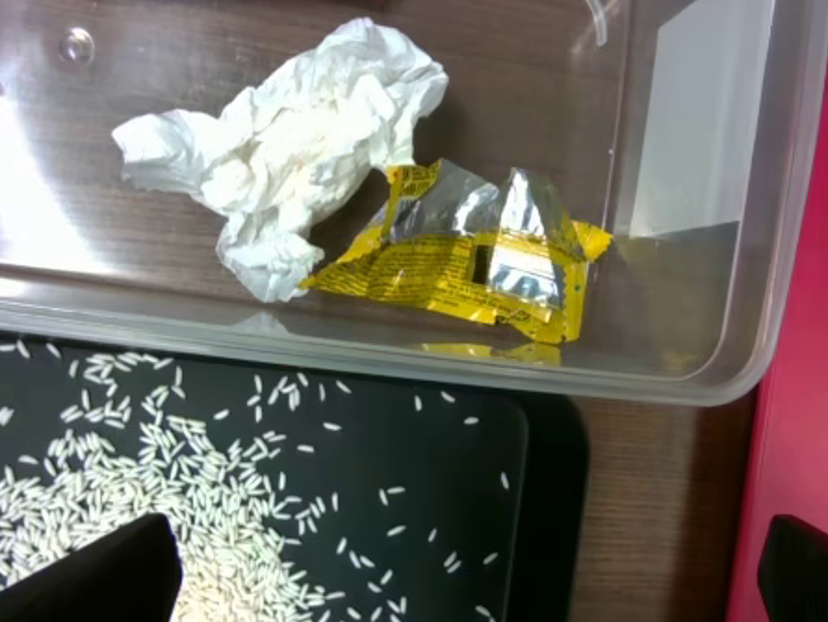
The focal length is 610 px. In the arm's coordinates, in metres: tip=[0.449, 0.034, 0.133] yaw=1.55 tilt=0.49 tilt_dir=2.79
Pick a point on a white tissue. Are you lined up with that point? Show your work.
White tissue: at (270, 162)
Spot straight below the gripper: (409, 422)
Gap right in the image ≈ -0.048 m
Gap up in the image ≈ 0.088 m
Image right, in the arm's axes = (cos(yaw), sin(yaw)) = (cos(1.55), sin(1.55)) = (0.021, 1.000)
Image up, in the arm's axes = (-sin(yaw), cos(yaw)) = (-1.000, 0.021)
Move = gap right * image right + gap up * image up = -0.048 * (0.021, 1.000) + 0.088 * (-1.000, 0.021) = (-0.089, -0.046) m
Goal = tip + move = (0.449, 0.034) + (-0.089, -0.046) = (0.360, -0.012) m
Length of the move = sqrt((-0.089)^2 + (-0.046)^2) = 0.100 m
Lined up (within 0.02 m)? 0.100 >= 0.02, so no
